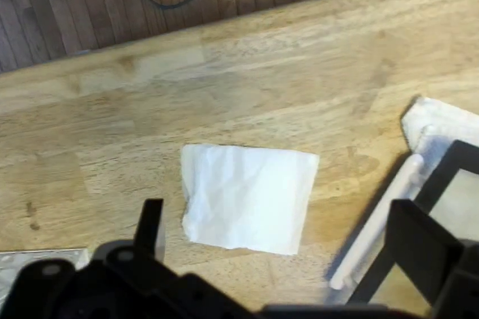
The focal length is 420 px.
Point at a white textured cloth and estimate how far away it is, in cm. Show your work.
Pixel: (248, 183)
Edge pixels: (184, 192), (307, 204)
Span in the image = sqrt((307 - 184)^2 + (204 - 192)^2) = 124 px
Actual span ≈ 15.8 cm
Distance = focal length * actual span / span in the image = 420 * 15.8 / 124 = 53.5 cm
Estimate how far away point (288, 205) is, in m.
0.53
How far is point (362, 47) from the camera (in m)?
0.44
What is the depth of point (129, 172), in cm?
52.8
